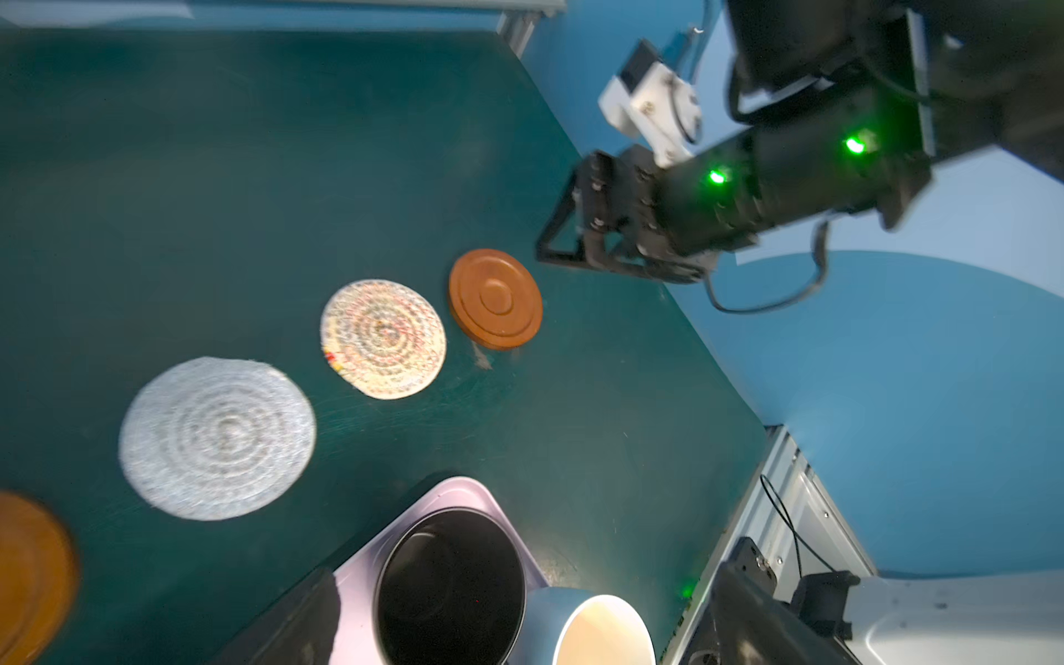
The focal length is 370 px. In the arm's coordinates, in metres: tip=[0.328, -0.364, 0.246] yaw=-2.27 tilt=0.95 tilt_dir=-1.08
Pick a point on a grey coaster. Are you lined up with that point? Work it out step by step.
Grey coaster: pixel (216, 439)
Going straight down, the gripper lands at: (381, 552)
Error right in the picture: about -0.117 m
Error up in the picture: about 0.069 m
Picture right, in the arm's axes = (cos(yaw), sin(yaw)) = (cos(-2.27), sin(-2.27)) = (-0.644, -0.765)
Picture up, in the arm's axes = (-sin(yaw), cos(yaw)) = (0.765, -0.644)
Move = error right * picture right + error up * picture up = -0.117 * (-0.644, -0.765) + 0.069 * (0.765, -0.644) = (0.128, 0.045) m
Goal = tip + move = (0.328, -0.364) + (0.128, 0.045) = (0.456, -0.319) m
Length of the move = sqrt(0.128^2 + 0.045^2) = 0.136 m
Lined up (within 0.02 m)? 0.136 >= 0.02, so no
